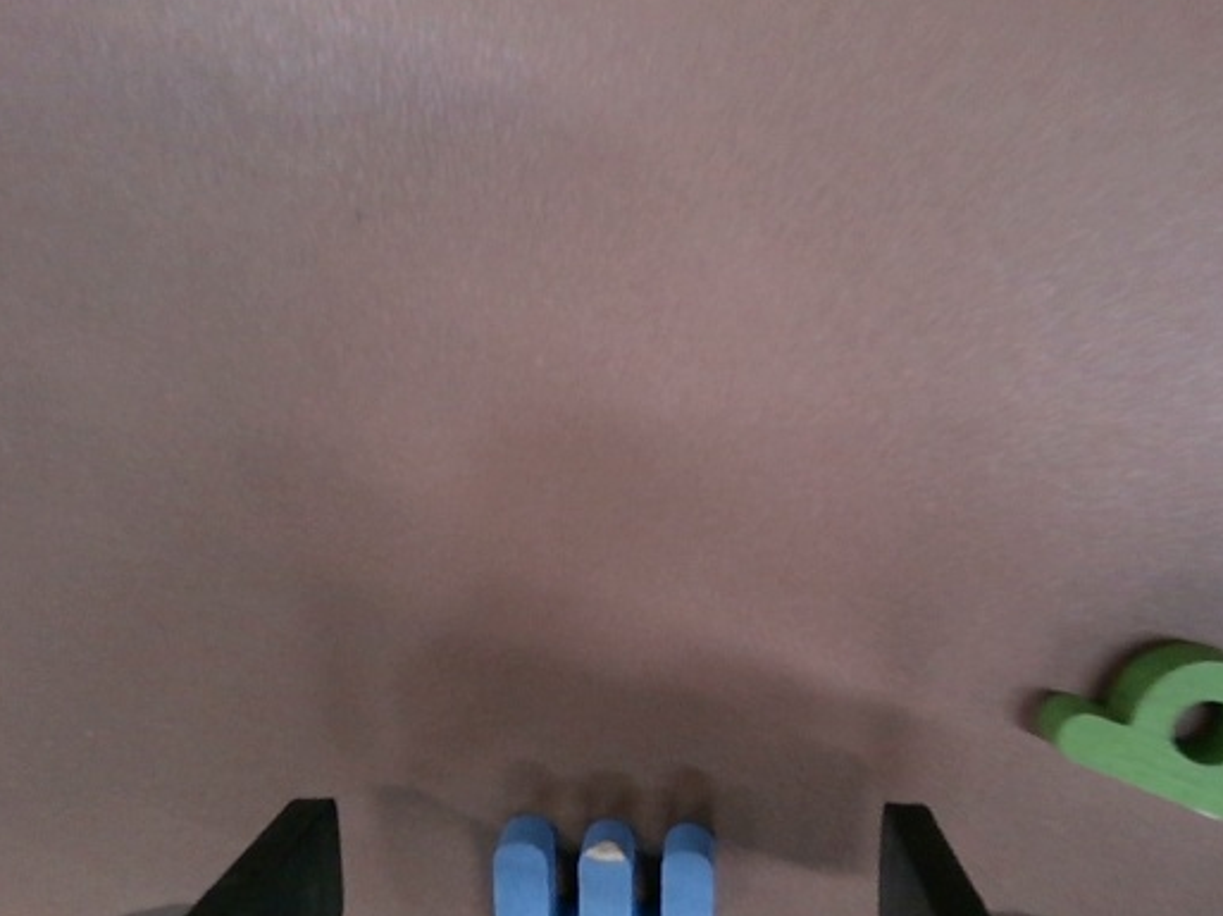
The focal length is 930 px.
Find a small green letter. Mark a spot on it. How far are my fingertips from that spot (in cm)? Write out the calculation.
Where the fingertips would meet: pixel (609, 856), depth ≈ 16.4 cm
Small green letter: pixel (1214, 769), depth ≈ 13.9 cm
Ahead = object depth − fingertip depth = 13.9 − 16.4 = -2.5 cm
Right of the fingertips ≈ 9.4 cm
Down from the fingertips ≈ -2.2 cm
Straight-line distance = √(ahead² + right² + down²) = √((-2.5)² + 9.4² + (-2.2)²) = 10.0 cm
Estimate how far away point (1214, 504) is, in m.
0.137
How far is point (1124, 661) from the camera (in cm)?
14.4
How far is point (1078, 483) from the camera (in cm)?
13.7
